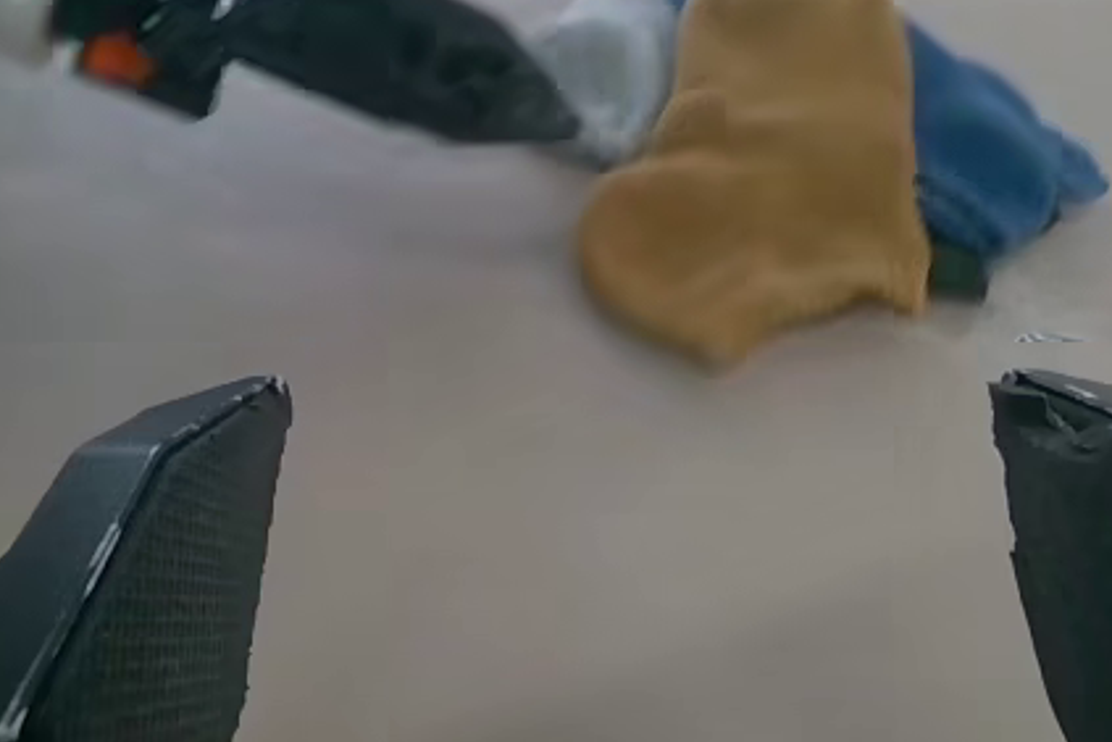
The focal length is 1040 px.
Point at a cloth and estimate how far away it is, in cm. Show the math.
Pixel: (763, 214)
Opposite edges: (619, 170), (909, 138)
Apparent size = √((909 - 619)² + (170 - 138)²) = 292 px
True size ≈ 8.6 cm
Depth = focal length · true size / apparent size = 1040 · 8.6 / 292 = 30.6 cm
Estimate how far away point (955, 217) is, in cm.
30.0
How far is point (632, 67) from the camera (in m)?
0.34
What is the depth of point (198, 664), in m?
0.08
